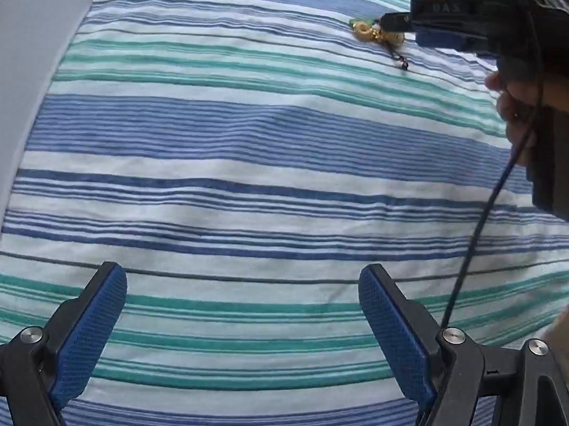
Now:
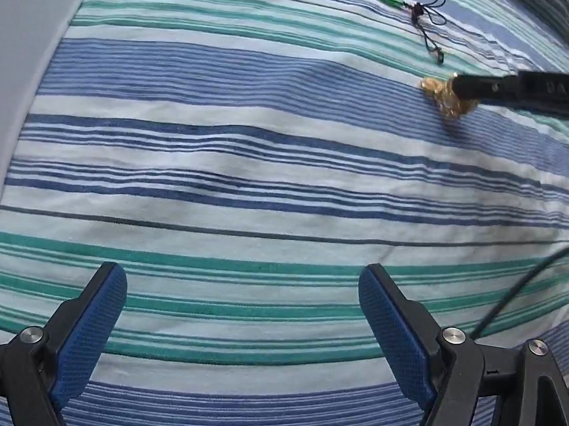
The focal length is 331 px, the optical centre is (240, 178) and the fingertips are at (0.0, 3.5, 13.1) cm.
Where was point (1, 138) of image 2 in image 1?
out of view
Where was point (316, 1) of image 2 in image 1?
[285, 41]
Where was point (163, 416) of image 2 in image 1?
out of view
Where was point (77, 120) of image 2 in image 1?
[60, 175]
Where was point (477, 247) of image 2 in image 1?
[439, 280]
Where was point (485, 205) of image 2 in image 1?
[450, 237]
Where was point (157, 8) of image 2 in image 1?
[132, 60]
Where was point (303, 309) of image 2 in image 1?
[257, 342]
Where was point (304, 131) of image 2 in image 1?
[263, 180]
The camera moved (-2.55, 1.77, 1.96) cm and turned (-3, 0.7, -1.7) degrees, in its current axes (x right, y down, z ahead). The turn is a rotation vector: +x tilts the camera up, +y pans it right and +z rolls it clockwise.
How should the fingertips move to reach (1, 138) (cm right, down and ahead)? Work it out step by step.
Match in image 1: out of view, so can't triangulate
Depth ≈ 14.2 cm
Right of the camera ≈ -12.7 cm
Down from the camera ≈ -2.1 cm
Offset = (right, down, depth) - fingertips = (-12.7, -2.1, 14.2) - (0.0, 3.5, 13.1) = (-12.7, -5.6, 1.1) cm
Would closing now pinch that exact spot? no
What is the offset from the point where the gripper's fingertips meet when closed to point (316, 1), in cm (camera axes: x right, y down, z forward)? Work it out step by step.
Match in image 1: (285, 41)
Lens distortion: too large to triangulate
Depth ≈ 25.7 cm
Right of the camera ≈ 6.8 cm
Down from the camera ≈ -15.7 cm
Offset = (right, down, depth) - fingertips = (6.8, -15.7, 25.7) - (0.0, 3.5, 13.1) = (6.8, -19.2, 12.6) cm
Would closing now pinch that exact spot? no
